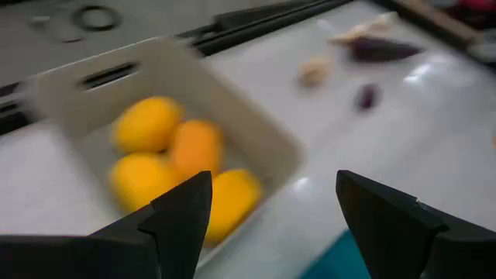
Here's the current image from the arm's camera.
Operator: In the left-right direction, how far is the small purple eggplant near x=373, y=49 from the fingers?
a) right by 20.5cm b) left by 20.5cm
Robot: a
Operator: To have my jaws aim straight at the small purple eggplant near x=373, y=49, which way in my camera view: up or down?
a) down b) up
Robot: b
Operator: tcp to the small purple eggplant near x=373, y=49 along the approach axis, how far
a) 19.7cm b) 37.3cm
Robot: b
